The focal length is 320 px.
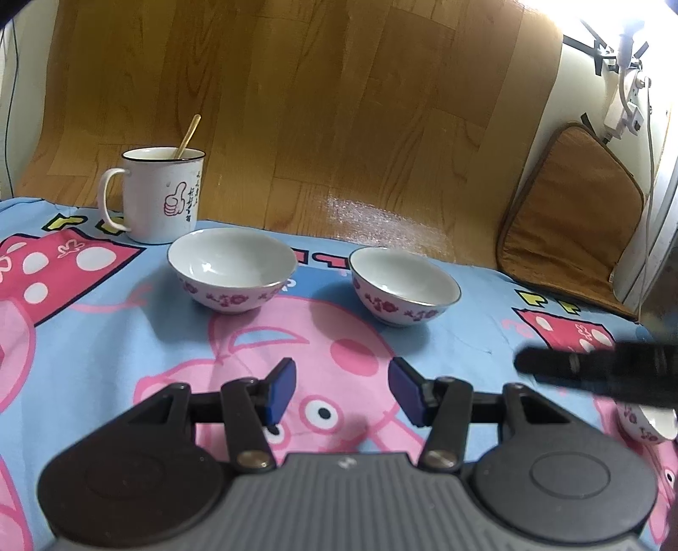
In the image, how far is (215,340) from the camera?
0.183 metres

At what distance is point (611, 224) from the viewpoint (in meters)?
0.458

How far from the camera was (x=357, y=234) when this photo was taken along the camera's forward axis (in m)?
0.397

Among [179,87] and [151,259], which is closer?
[151,259]

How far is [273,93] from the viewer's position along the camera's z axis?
12.78 inches

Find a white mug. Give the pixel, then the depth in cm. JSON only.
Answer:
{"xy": [159, 194], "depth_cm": 24.2}

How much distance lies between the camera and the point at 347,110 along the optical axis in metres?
0.349

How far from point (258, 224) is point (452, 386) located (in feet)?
1.038

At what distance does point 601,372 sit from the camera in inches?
3.84

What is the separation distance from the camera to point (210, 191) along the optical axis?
35.4 centimetres

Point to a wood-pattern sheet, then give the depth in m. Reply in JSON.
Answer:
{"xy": [317, 106], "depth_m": 0.342}

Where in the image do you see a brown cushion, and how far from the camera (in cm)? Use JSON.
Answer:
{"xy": [568, 224], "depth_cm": 45.0}

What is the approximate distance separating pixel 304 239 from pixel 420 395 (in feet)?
0.899

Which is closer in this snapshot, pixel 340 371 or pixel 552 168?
pixel 340 371

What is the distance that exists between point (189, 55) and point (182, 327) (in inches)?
13.52

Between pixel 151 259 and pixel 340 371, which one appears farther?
pixel 151 259

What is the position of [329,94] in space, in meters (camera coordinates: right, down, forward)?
(-0.022, -0.243, 0.334)

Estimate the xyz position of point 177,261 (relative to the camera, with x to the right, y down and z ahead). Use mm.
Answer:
(-114, -20, 189)

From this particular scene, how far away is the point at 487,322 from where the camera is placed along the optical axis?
291 millimetres

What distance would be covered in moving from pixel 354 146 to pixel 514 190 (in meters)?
0.264
